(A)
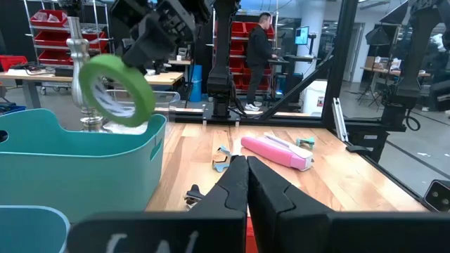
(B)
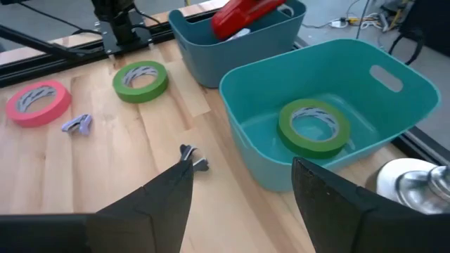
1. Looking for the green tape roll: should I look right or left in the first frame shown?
Left
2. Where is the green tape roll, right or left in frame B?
Right
